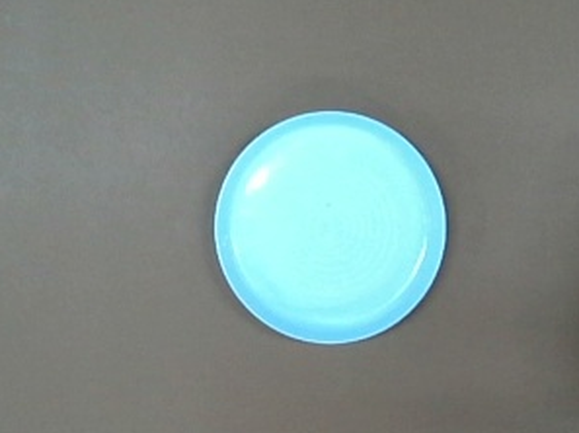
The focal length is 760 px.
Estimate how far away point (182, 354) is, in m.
0.637
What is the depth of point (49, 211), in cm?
62.0
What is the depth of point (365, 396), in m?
0.645
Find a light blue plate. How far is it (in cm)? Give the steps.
Pixel: (330, 227)
Edge pixels: (215, 228), (447, 228)
Size in pixels = 447 - 215 = 232 px
Physical size ~ 18.7 cm
Depth = focal length * physical size / size in pixels = 760 * 18.7 / 232 = 61.3 cm
